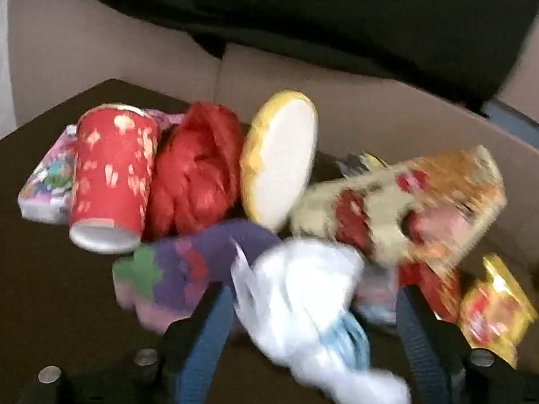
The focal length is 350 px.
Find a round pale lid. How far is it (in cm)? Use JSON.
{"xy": [281, 141], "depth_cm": 23.5}
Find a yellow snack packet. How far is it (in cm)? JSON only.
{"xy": [497, 314], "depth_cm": 25.7}
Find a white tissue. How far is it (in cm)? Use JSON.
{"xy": [297, 291], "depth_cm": 17.1}
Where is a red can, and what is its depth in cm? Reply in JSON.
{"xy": [115, 136], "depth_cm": 19.7}
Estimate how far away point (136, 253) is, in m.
0.18
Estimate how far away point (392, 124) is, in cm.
36.8
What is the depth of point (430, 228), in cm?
20.9
